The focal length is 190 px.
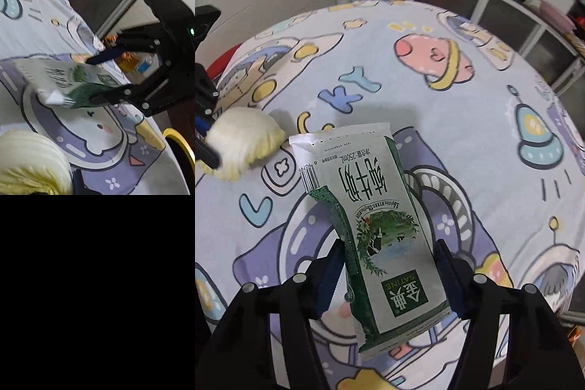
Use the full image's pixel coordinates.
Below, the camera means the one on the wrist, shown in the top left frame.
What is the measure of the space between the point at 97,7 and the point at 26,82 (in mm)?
1192

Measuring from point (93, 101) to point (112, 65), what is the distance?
0.810ft

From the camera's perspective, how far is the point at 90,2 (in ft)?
3.997

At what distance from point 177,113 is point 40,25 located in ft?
6.282

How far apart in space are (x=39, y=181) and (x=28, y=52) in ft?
0.805

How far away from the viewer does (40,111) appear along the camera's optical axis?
22.6 cm

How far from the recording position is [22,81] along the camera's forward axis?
0.786ft

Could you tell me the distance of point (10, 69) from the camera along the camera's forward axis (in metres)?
0.239

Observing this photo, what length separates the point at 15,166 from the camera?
91mm

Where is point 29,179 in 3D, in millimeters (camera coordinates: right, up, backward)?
(-37, -45, -92)

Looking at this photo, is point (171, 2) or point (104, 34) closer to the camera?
point (171, 2)

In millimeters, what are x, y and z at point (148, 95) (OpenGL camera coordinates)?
(57, 4, -202)

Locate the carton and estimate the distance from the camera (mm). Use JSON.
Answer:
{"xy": [67, 77], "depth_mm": 211}

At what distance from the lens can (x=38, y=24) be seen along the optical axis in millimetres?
376

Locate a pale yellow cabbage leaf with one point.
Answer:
(24, 165)

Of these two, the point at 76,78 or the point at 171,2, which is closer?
the point at 171,2

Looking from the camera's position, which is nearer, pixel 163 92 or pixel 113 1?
pixel 163 92

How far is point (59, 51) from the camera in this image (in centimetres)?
35.0

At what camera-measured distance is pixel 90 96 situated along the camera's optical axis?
22.9cm
